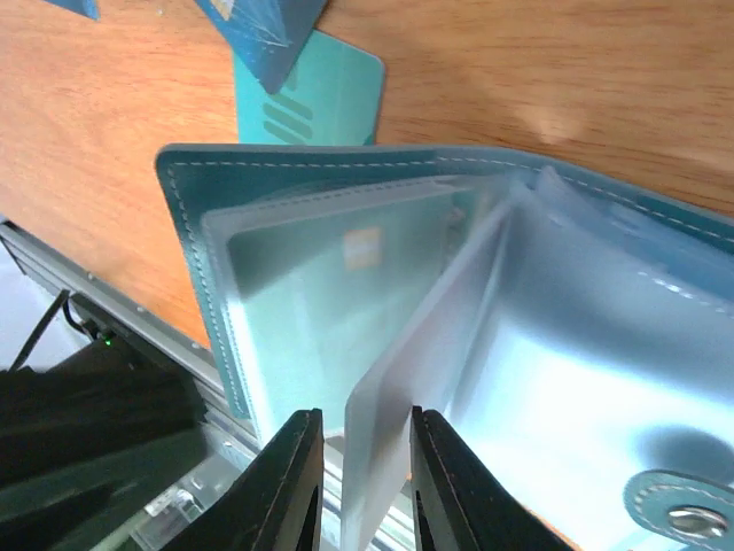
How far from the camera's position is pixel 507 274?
0.10 meters

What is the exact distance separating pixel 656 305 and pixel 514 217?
0.098ft

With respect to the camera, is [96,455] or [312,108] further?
[312,108]

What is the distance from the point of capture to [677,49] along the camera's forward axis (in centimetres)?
7.2

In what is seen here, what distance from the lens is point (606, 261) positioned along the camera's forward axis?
79 mm

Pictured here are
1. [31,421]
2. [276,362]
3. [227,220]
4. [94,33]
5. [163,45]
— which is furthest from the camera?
[94,33]

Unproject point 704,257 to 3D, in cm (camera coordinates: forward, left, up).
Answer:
(7.6, -5.8, 0.2)

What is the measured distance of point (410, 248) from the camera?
101 mm

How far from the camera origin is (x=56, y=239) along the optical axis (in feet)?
1.34

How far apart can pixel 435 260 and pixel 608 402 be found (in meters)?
0.05

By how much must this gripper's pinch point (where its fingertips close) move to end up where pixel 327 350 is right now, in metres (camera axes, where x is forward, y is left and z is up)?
(0.019, 0.010, 0.014)

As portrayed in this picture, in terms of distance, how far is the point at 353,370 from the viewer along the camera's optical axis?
123mm

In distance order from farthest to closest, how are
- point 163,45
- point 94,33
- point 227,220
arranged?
1. point 94,33
2. point 163,45
3. point 227,220

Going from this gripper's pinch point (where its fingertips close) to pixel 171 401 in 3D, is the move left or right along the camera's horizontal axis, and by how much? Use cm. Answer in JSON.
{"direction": "left", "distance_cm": 3.3}

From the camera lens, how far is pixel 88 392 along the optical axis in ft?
0.23

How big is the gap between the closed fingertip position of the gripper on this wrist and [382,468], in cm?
0.8

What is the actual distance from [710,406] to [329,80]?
109mm

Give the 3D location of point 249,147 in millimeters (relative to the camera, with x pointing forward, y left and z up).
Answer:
(89, 23, 25)

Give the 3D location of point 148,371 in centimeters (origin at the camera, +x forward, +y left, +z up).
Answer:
(7.7, 3.7, -1.7)

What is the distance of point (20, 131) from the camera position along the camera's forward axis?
0.30 m

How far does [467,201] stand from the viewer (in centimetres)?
9.6

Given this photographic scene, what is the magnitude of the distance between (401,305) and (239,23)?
0.298ft

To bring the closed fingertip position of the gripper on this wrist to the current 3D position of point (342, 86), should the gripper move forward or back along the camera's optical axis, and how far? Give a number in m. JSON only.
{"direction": "forward", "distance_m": 0.021}

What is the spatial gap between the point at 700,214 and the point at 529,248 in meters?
0.03

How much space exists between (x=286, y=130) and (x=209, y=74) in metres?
0.04

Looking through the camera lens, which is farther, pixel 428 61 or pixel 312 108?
pixel 312 108

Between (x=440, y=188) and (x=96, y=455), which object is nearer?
(x=96, y=455)
